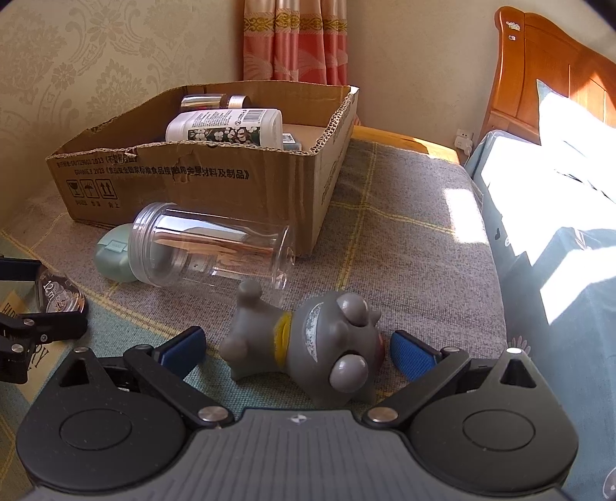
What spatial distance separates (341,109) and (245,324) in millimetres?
181

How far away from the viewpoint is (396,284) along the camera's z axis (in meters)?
0.180

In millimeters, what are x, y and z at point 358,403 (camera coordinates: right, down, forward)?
(29, 68, 126)

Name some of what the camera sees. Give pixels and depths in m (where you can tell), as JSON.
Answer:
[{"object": "wooden headboard", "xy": [540, 74]}, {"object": "clear jar", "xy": [208, 242]}, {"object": "checked grey blanket", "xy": [404, 239], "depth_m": 0.214}]

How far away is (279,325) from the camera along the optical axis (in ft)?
0.392

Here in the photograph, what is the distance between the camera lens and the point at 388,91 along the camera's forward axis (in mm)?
1105

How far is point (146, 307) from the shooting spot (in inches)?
6.48

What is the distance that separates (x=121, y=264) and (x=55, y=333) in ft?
0.218

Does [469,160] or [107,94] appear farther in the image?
[469,160]

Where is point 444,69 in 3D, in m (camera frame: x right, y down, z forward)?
(0.656, -0.873, 0.942)

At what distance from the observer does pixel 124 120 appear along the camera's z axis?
25.8 centimetres

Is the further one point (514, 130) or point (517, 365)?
point (514, 130)

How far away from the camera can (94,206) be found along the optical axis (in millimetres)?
201

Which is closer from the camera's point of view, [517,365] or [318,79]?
[517,365]

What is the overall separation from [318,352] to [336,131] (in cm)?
14.6

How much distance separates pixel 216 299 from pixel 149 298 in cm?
4.8

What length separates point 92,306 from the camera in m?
0.162

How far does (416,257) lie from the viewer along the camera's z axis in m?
0.200
